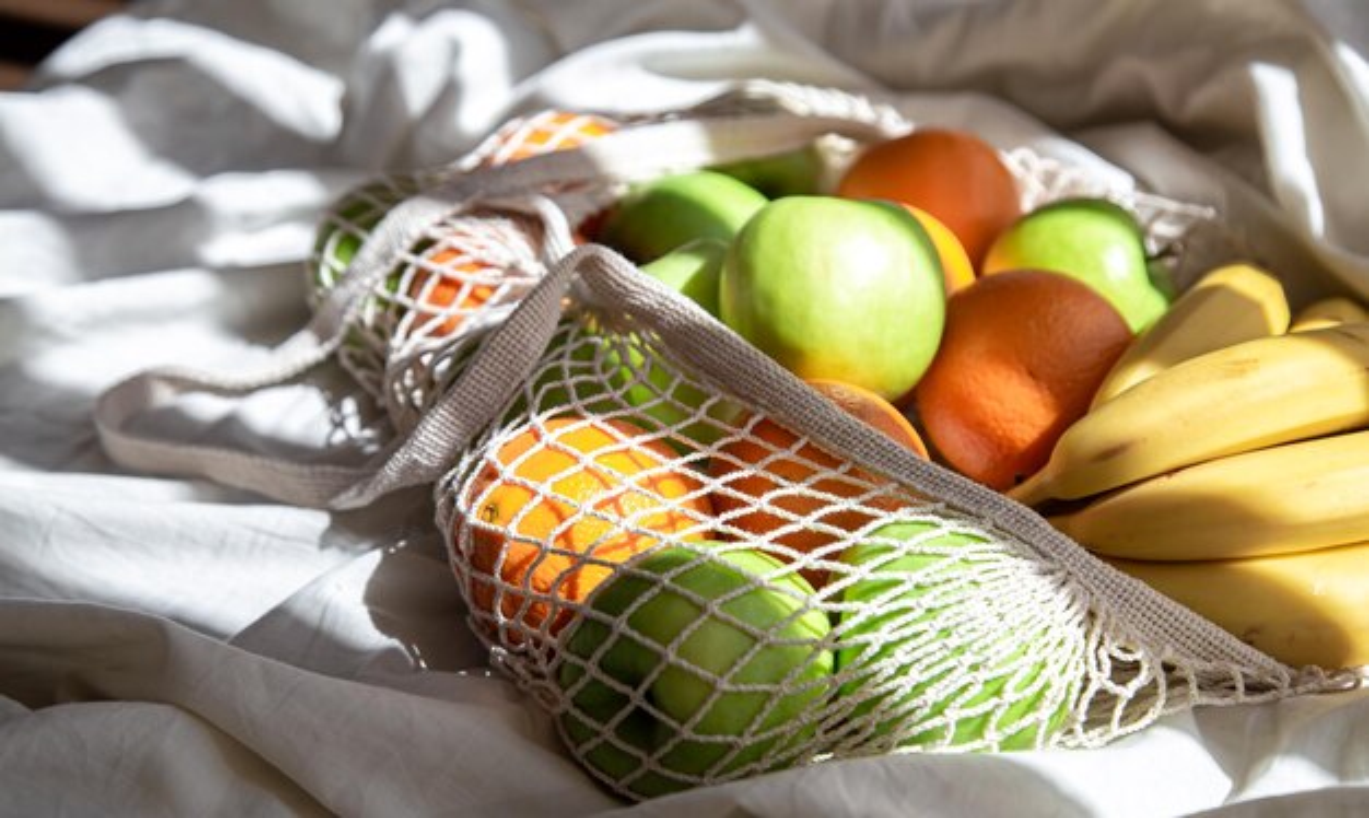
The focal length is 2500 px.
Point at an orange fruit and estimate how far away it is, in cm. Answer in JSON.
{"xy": [571, 515], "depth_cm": 71.7}
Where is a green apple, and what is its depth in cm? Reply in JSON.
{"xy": [700, 672], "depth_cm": 66.8}
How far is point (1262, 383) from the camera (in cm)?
74.6
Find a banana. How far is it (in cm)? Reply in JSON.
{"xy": [1203, 324], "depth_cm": 81.4}
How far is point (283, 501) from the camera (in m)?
0.85
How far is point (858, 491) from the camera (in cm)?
72.6
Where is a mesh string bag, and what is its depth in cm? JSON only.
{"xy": [714, 495], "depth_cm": 74.3}
